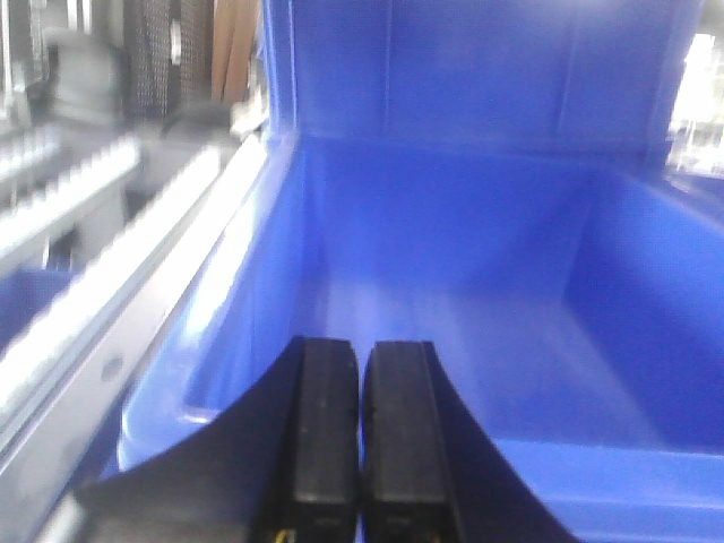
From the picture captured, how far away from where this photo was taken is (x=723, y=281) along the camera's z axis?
0.391 meters

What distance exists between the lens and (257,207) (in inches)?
13.82

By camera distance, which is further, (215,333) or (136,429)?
(215,333)

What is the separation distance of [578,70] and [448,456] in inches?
22.93

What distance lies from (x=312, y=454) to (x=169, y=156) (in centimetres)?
105.0

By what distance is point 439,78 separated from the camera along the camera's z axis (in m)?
0.581

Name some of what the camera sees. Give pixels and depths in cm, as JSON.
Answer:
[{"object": "blue bin", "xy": [475, 294], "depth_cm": 64.1}, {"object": "steel rail", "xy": [126, 284], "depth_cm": 62.2}]

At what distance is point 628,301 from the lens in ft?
1.662

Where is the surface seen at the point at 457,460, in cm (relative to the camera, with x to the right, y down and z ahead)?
(1.5, 3.0, 7.9)

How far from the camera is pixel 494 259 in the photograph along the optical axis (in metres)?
0.626

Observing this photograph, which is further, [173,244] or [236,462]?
[173,244]

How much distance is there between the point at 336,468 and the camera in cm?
8.1

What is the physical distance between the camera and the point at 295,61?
57.7 centimetres

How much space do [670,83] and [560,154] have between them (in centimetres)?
12.8

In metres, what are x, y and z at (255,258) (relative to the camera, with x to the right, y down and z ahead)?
(-0.051, 0.007, 0.306)

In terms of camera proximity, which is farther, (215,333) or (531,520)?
(215,333)

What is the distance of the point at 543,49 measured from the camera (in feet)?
1.864

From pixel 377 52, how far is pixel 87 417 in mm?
421
